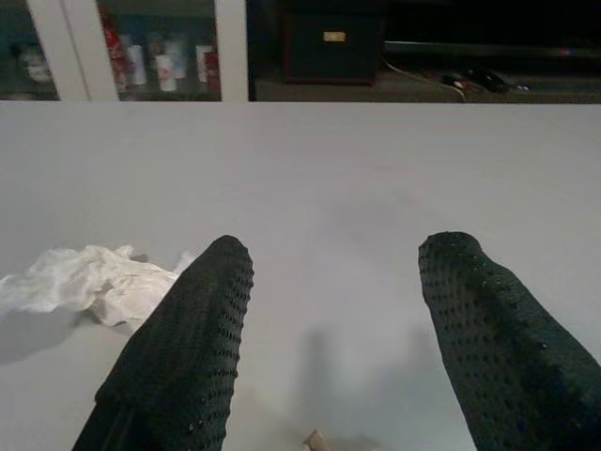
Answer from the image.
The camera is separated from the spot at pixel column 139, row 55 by 93.2 cm.
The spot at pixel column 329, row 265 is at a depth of 25.6 cm.
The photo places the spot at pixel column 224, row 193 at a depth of 32.7 cm.
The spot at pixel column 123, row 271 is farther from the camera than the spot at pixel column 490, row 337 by 15.8 cm.
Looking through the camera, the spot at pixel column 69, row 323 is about 20.4 cm away.
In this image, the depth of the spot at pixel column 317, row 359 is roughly 19.7 cm.
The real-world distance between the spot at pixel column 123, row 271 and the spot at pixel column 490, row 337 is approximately 21.2 cm.
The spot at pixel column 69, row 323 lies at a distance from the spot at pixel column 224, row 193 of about 15.8 cm.
